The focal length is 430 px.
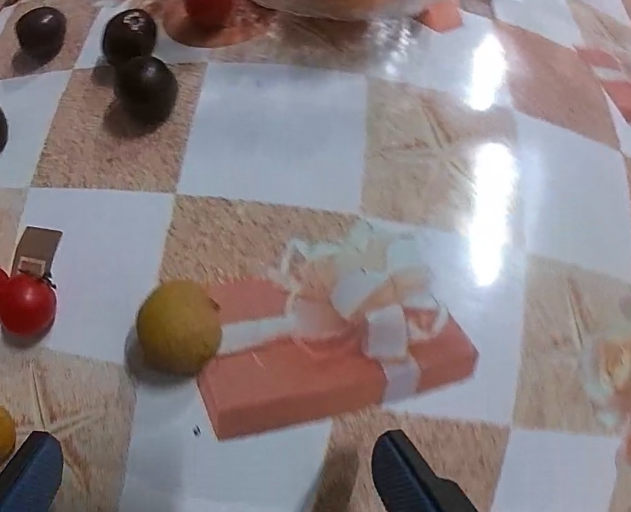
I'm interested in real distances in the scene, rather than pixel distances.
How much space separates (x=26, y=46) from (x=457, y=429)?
0.248m

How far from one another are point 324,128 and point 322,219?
0.038 metres

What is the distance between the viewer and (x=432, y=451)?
0.131 meters

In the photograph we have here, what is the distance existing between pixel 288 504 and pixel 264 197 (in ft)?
0.348

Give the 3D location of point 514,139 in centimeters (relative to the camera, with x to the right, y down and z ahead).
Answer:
(8.7, -5.2, 16.6)

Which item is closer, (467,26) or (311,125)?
(311,125)

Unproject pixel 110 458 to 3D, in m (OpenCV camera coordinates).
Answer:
(-0.069, 0.069, 0.122)

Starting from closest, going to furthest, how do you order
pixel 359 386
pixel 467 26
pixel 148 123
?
pixel 359 386
pixel 148 123
pixel 467 26

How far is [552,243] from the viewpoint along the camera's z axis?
0.155 metres

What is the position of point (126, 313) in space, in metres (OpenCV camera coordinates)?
(-0.065, 0.019, 0.137)

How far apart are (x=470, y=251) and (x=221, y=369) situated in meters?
0.098

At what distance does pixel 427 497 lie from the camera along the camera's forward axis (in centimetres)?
8.1

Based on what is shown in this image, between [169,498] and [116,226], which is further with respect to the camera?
[116,226]

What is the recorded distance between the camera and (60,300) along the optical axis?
0.136m

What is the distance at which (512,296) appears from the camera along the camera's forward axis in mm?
147

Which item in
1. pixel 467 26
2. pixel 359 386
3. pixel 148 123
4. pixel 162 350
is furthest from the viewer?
pixel 467 26

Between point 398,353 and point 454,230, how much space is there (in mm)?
50

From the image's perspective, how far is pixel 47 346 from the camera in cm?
13.1

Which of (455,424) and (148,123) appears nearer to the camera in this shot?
(455,424)

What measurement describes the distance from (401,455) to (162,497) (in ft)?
0.272

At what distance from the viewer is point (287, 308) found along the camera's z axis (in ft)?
0.462

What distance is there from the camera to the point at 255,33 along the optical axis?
0.570 ft

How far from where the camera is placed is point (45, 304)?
0.124m
